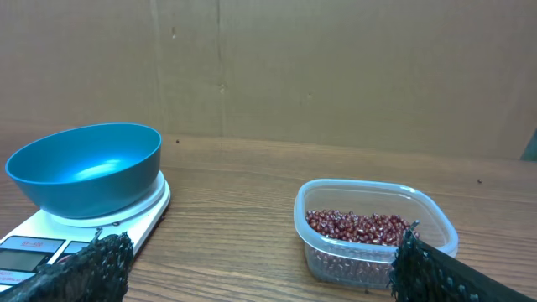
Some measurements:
Moving straight along its axis, the tool tip reaches the level of the blue bowl located at (85, 170) after 27 cm.
The lateral offset of the scale located at (49, 237) from the gripper fingertips is 25 cm to the left.
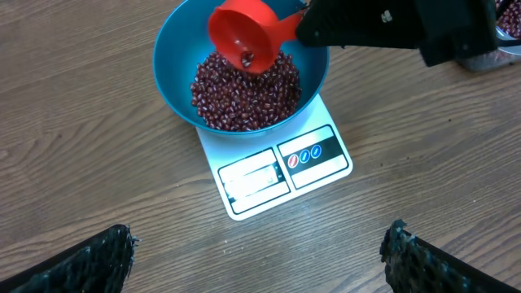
Moving straight along its axis, the tool tip reaches the level of the red scoop located at (247, 29) after 16 cm.
The lateral offset of the blue bowl located at (183, 45) from the gripper fingertips is 8 cm to the left.
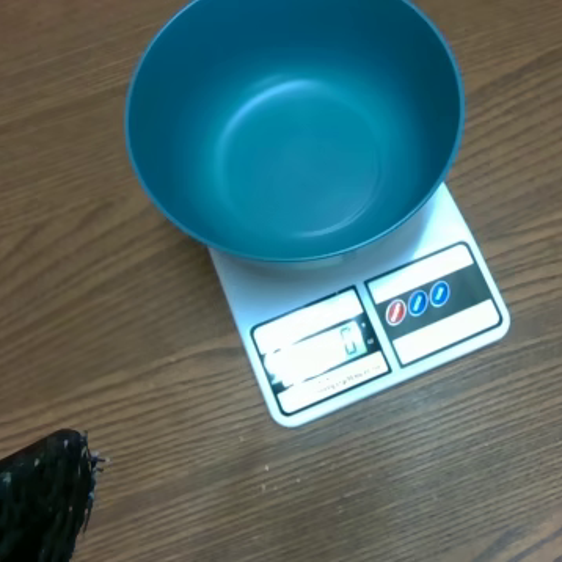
Moving straight along its axis, the tool tip reaches the level of the blue bowl located at (295, 101) after 26 cm.
The lateral offset of the scale located at (355, 319) from the gripper fingertips is 1 cm to the right.
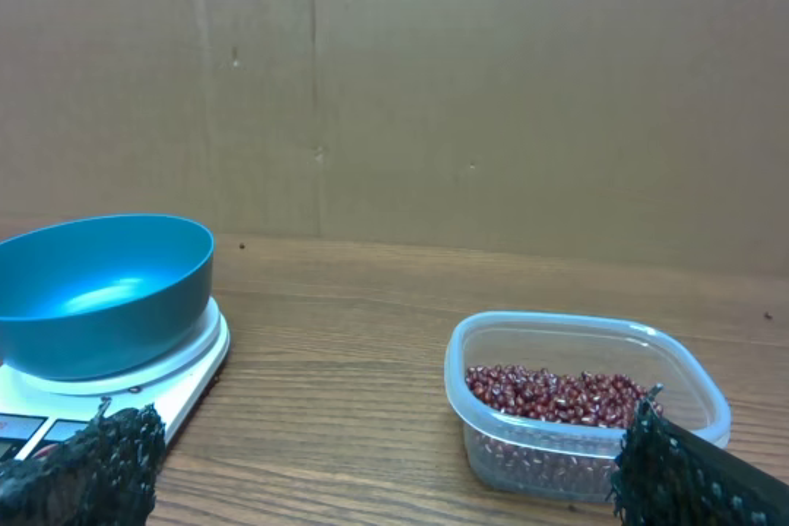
Moving straight along its axis, the tool tip reaches the level of the blue bowl located at (81, 297) after 27 cm.
The lateral offset of the scale located at (22, 411) from the gripper fingertips is 25 cm to the left.
